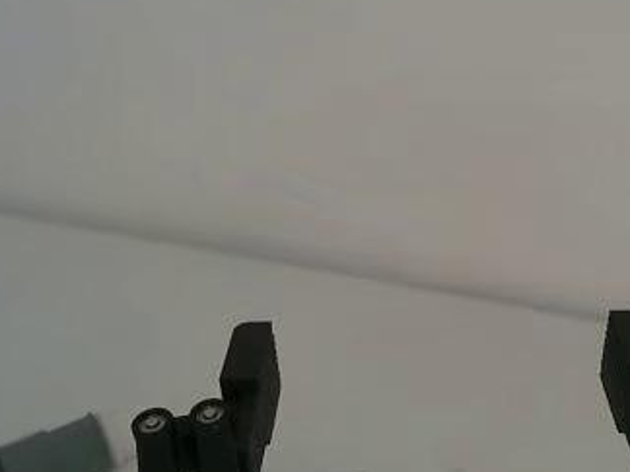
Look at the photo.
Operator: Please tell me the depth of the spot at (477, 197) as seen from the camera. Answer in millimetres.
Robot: 457 millimetres.
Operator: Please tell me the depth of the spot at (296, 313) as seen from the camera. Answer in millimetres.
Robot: 471 millimetres.
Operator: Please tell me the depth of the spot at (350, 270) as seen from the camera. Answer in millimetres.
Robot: 519 millimetres.
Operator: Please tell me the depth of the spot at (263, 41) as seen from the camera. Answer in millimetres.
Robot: 455 millimetres.
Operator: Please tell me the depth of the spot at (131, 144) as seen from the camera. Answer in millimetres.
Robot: 532 millimetres.
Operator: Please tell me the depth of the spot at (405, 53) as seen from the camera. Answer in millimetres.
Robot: 424 millimetres.
